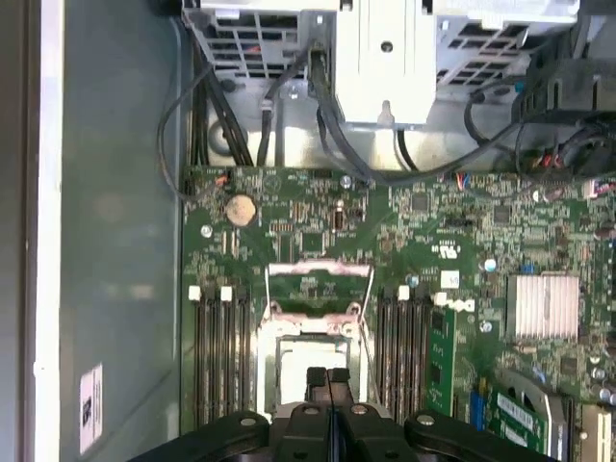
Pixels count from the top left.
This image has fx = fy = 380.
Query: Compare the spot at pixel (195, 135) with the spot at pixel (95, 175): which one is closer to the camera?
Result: the spot at pixel (95, 175)
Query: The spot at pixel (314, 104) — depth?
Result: roughly 275 mm
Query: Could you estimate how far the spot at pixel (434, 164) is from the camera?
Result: roughly 277 mm
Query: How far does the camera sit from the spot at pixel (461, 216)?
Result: roughly 265 mm
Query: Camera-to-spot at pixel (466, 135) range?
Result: roughly 277 mm
